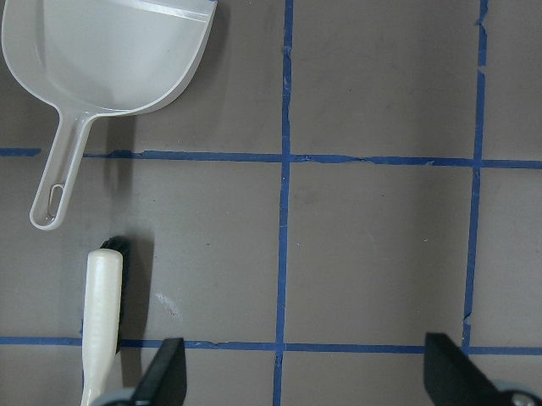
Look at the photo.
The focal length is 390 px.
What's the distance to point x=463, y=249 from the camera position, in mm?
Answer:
481 millimeters
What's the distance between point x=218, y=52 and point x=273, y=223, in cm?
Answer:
21.3 centimeters
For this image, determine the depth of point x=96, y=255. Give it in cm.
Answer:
42.9 centimeters
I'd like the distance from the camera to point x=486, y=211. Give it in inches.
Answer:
18.8 inches
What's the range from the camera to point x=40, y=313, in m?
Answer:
0.484 meters
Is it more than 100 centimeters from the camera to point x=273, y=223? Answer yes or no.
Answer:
No
